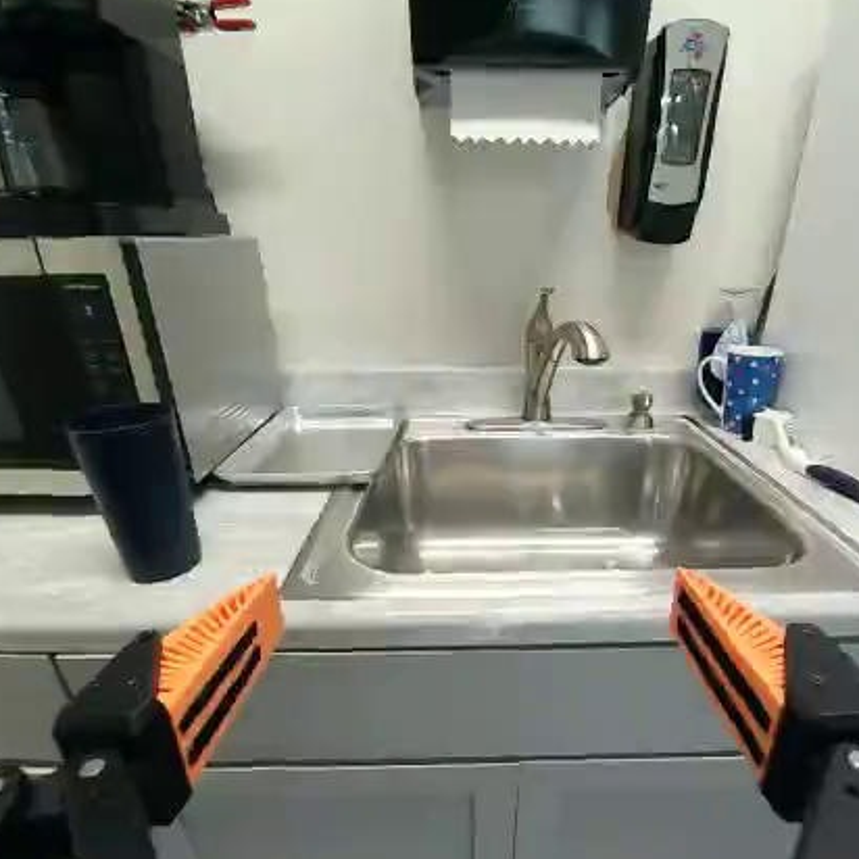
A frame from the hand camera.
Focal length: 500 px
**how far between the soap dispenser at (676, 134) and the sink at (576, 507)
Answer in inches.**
Estimated: 24.2 inches.

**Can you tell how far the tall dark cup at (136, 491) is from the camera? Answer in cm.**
Roughly 47.4 centimeters from the viewpoint.

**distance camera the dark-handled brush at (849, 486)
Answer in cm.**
That's 65.9 centimeters.

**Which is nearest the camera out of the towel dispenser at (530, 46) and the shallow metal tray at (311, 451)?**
I'd say the towel dispenser.

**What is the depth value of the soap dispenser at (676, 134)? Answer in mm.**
Somewhere near 748 millimeters.

